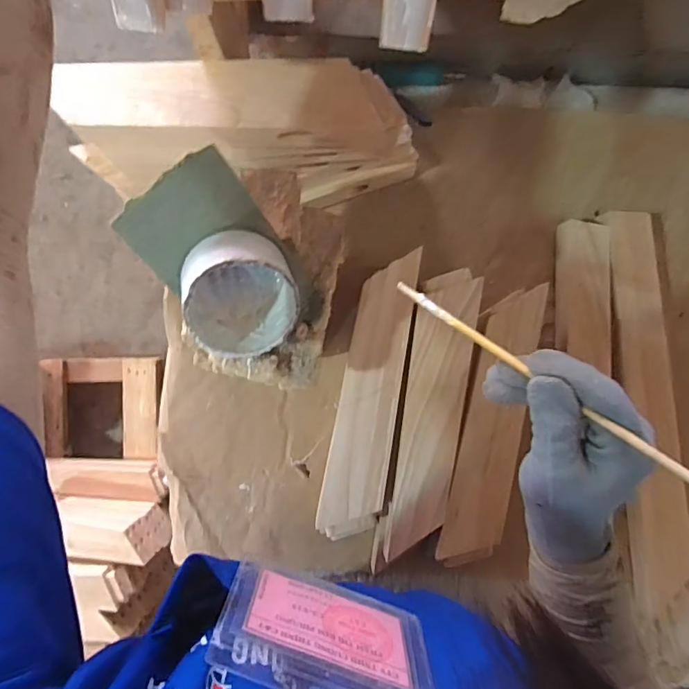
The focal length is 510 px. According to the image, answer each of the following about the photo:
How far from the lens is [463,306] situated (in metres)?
0.526

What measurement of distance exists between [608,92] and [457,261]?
272mm

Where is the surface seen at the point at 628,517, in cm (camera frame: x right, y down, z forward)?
(32.8, 20.0, 58.9)

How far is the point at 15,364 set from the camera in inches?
7.59

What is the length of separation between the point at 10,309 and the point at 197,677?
0.158 meters

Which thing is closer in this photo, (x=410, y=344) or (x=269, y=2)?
(x=269, y=2)

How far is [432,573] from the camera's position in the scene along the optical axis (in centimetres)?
59.7

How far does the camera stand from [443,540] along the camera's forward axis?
53.1 centimetres

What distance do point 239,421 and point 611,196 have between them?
0.499m

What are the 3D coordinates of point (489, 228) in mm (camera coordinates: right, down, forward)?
(166, -133, 585)

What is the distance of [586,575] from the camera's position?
308mm

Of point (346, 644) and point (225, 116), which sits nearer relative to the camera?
point (346, 644)

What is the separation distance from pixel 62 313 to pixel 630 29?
4.272 feet

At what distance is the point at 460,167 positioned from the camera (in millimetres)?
587

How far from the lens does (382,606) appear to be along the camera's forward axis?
0.905 ft

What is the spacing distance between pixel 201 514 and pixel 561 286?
479 mm

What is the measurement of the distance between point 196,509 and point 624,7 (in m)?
0.710

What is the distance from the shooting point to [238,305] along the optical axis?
1.368 ft

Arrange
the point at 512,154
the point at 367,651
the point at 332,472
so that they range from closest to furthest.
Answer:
the point at 367,651
the point at 332,472
the point at 512,154

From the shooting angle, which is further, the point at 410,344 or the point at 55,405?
the point at 55,405

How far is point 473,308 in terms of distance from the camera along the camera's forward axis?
0.526 metres

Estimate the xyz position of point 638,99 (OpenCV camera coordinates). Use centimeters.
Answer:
(35.7, -29.8, 62.0)

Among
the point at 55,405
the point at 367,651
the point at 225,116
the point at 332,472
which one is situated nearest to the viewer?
the point at 367,651
